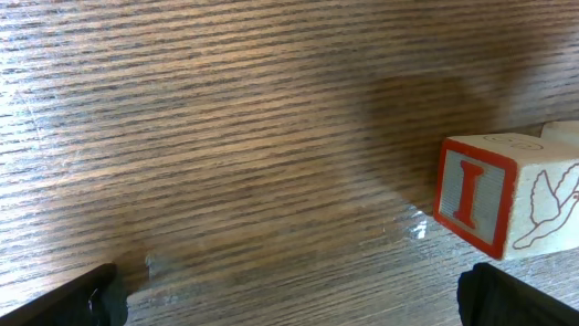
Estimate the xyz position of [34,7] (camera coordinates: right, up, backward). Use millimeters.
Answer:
(-55, 34, -78)

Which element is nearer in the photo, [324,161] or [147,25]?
[147,25]

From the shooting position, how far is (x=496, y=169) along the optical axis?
9.5 cm

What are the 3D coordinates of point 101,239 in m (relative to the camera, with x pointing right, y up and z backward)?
(-0.050, -0.020, -0.096)

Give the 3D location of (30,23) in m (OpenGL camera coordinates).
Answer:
(-0.057, 0.030, -0.078)

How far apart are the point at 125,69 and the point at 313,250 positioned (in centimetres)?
7.4

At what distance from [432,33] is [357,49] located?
25 mm

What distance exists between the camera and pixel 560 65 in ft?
0.395

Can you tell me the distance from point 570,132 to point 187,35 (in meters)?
0.125

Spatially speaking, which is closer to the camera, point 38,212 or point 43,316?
point 43,316

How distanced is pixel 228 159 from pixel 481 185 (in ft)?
0.235

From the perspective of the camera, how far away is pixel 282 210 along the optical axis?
0.107 meters

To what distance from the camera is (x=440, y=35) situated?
0.105 metres

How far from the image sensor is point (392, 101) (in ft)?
0.351

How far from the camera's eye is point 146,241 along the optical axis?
9.9 cm

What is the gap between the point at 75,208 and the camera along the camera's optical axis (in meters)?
0.092

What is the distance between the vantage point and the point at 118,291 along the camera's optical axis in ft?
0.314

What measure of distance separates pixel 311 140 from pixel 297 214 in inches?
0.91

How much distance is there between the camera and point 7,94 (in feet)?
0.265

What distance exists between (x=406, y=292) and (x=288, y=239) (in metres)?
0.052

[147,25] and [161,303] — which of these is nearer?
[147,25]
